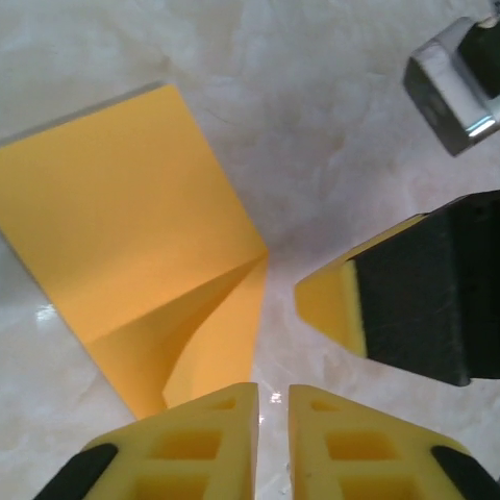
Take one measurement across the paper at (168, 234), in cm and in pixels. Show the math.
Actual size ≈ 10.0 cm
Endpoints: (53, 300), (236, 197)
Size in the image = √((236 − 53)² + (300 − 197)²) = 210 px
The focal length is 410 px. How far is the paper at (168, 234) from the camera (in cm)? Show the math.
Depth = focal length × actual size / size in the image = 410 × 10.0 / 210 = 19.5 cm
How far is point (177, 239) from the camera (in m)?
0.198
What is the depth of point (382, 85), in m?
0.304
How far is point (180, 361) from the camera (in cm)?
19.1
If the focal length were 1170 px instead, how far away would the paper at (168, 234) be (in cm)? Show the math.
Depth = focal length × actual size / size in the image = 1170 × 10.0 / 210 = 55.7 cm
